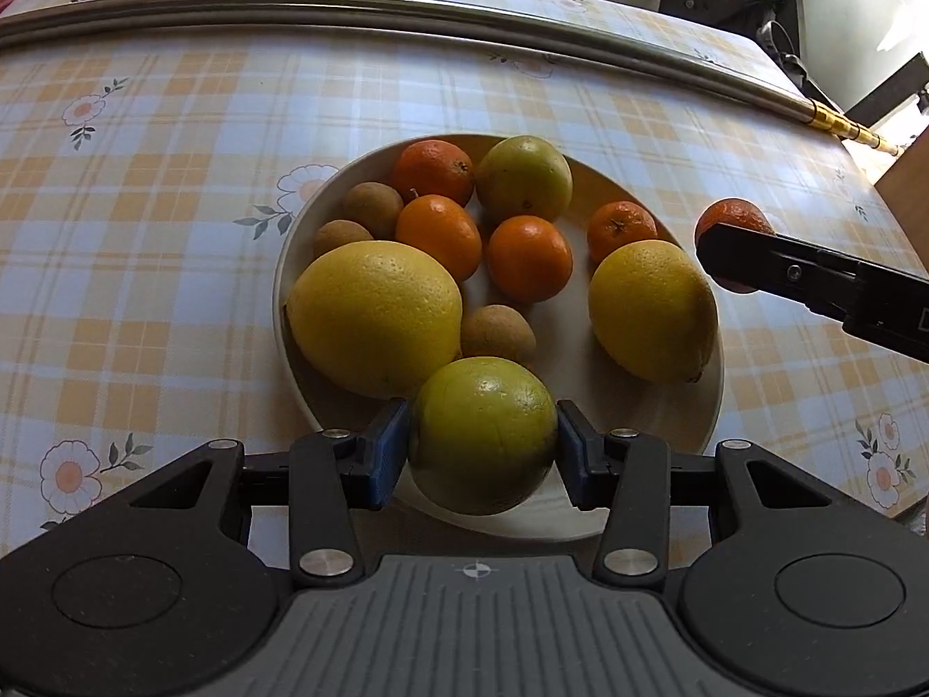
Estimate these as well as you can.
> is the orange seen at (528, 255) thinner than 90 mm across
Yes.
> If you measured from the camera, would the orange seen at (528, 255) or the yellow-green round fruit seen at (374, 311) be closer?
The yellow-green round fruit.
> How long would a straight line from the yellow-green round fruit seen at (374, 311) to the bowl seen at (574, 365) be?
102 mm.
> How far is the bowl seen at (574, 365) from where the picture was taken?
223 mm.
